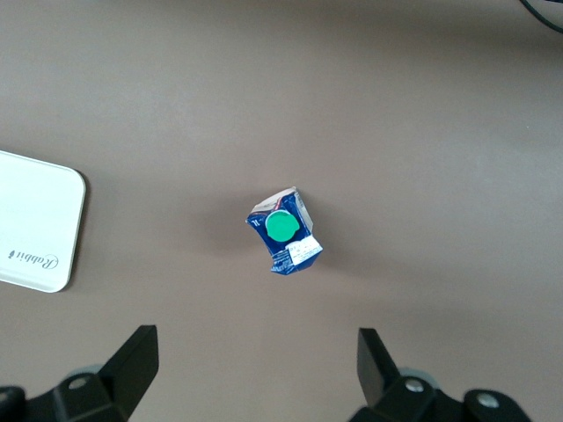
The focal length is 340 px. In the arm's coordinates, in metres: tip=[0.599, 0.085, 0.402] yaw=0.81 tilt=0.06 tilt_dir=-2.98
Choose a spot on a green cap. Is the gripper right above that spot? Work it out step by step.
Green cap: pixel (282, 226)
Going straight down, the gripper lands at: (281, 250)
Gap right in the image ~ 0.001 m
Gap up in the image ~ 0.028 m
Image right, in the arm's axes = (cos(yaw), sin(yaw)) = (cos(0.81), sin(0.81)) = (0.689, 0.724)
Image up, in the arm's axes = (-sin(yaw), cos(yaw)) = (-0.724, 0.689)
Move = gap right * image right + gap up * image up = 0.001 * (0.689, 0.724) + 0.028 * (-0.724, 0.689) = (-0.020, 0.020) m
New position = tip + move = (0.599, 0.085) + (-0.020, 0.020) = (0.579, 0.105) m
Length of the move = sqrt((-0.020)**2 + 0.020**2) = 0.028 m
Lined up (within 0.02 m)? 0.028 >= 0.02, so no
